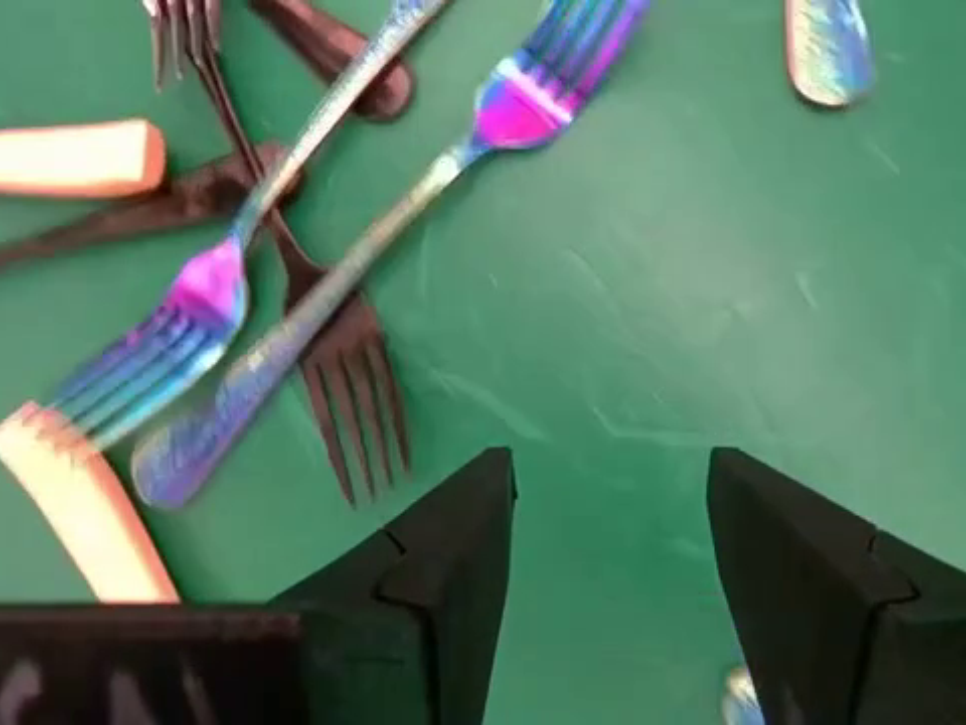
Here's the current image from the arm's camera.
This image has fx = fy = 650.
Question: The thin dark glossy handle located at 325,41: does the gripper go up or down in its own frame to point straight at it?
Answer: For pointing at the thin dark glossy handle located at 325,41, the required vertical shift in the tool frame is up.

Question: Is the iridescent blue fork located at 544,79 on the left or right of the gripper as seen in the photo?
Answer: It's left for the iridescent blue fork located at 544,79.

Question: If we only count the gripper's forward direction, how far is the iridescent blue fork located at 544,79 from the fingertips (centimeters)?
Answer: Approximately 9.9 centimeters.

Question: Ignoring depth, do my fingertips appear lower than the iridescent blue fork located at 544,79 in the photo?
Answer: Yes.

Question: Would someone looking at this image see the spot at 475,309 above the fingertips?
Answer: Yes.

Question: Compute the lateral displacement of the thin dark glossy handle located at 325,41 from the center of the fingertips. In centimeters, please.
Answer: Around 7.6 centimeters to the left.

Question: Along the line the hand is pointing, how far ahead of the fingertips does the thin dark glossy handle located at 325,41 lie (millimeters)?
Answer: I'd say 116 millimeters.

